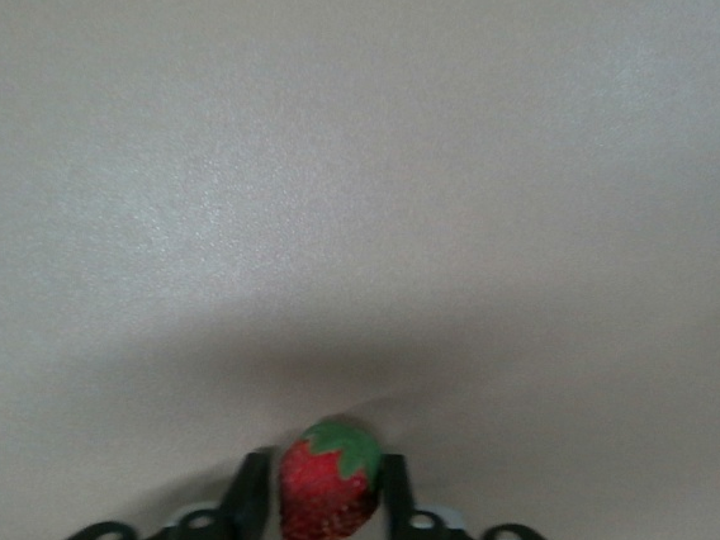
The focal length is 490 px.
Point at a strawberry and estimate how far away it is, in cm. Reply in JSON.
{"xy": [325, 500], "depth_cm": 13.5}
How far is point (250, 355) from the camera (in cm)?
15.7
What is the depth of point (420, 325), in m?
0.165
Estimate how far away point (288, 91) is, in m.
0.157
